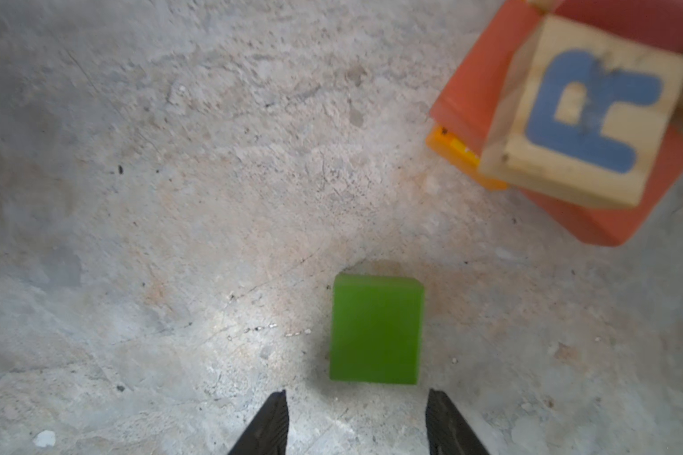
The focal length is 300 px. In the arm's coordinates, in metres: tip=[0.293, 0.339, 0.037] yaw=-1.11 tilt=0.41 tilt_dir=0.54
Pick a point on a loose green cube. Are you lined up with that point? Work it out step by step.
Loose green cube: pixel (376, 327)
Where the gripper would land: (354, 378)
Error right in the image ≈ 0.008 m
Error up in the image ≈ 0.024 m
Image right, in the arm's axes = (cos(yaw), sin(yaw)) = (cos(-1.11), sin(-1.11)) = (0.445, -0.896)
Image up, in the arm's axes = (-sin(yaw), cos(yaw)) = (0.896, 0.445)
Move = error right × image right + error up × image up = 0.008 × (0.445, -0.896) + 0.024 × (0.896, 0.445) = (0.025, 0.004) m
New position = tip + move = (0.293, 0.339) + (0.025, 0.004) = (0.318, 0.343) m
Distance to move = √(0.025² + 0.004²) = 0.025 m
Lined up (within 0.02 m)? 0.025 ≥ 0.02, so no
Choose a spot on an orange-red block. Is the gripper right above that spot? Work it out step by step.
Orange-red block: pixel (476, 80)
Where the gripper would land: (354, 378)
Error right in the image ≈ 0.032 m
Error up in the image ≈ 0.088 m
Image right, in the arm's axes = (cos(yaw), sin(yaw)) = (cos(-1.11), sin(-1.11)) = (0.445, -0.896)
Image up, in the arm's axes = (-sin(yaw), cos(yaw)) = (0.896, 0.445)
Move = error right × image right + error up × image up = 0.032 × (0.445, -0.896) + 0.088 × (0.896, 0.445) = (0.093, 0.010) m
New position = tip + move = (0.293, 0.339) + (0.093, 0.010) = (0.386, 0.349) m
Distance to move = √(0.093² + 0.010²) = 0.094 m
Lined up (within 0.02 m)? 0.094 ≥ 0.02, so no
